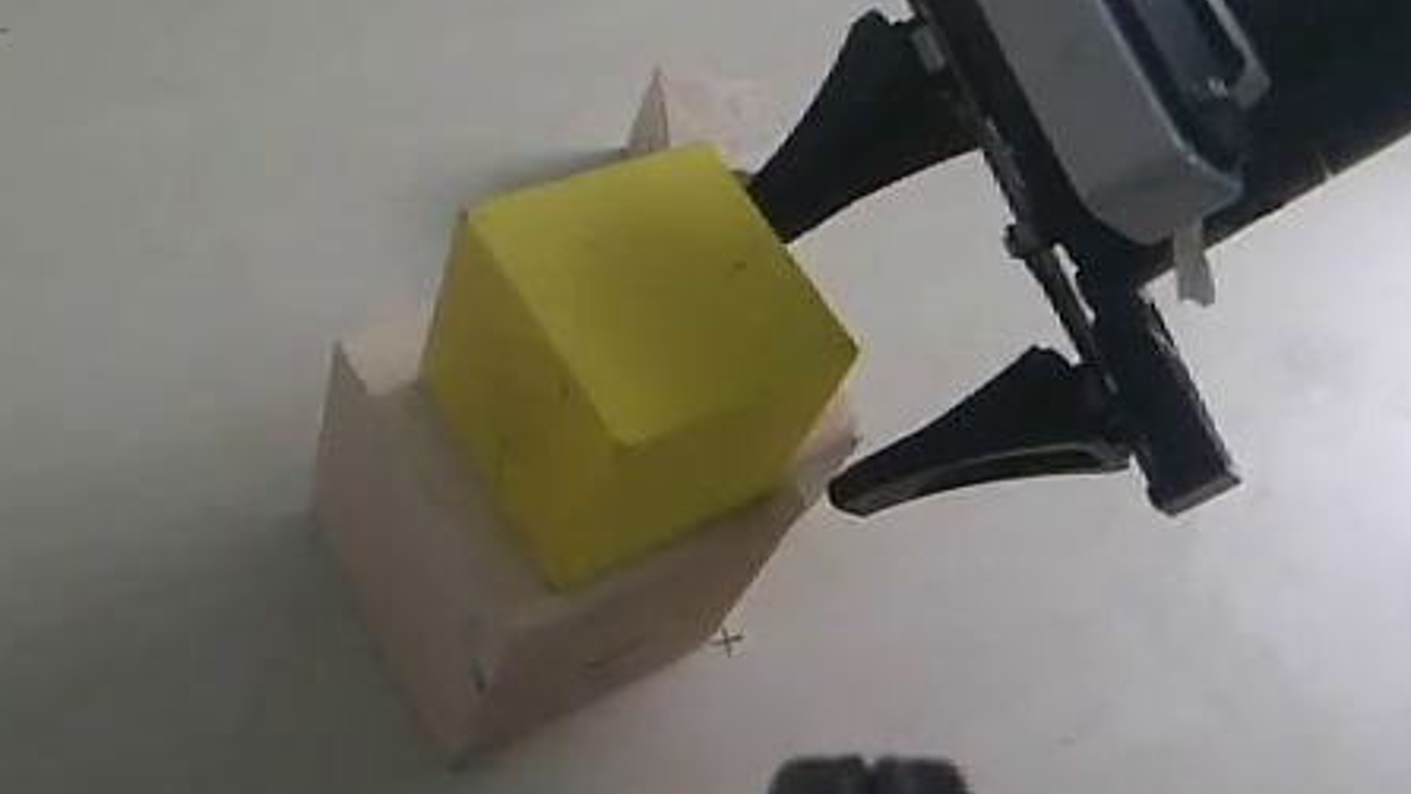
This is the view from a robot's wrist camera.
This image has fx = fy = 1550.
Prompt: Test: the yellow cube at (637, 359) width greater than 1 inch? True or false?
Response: true

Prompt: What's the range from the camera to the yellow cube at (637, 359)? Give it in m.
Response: 0.292 meters

